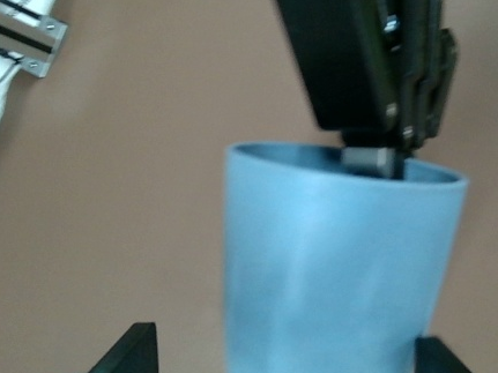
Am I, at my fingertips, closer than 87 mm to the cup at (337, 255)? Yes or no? yes
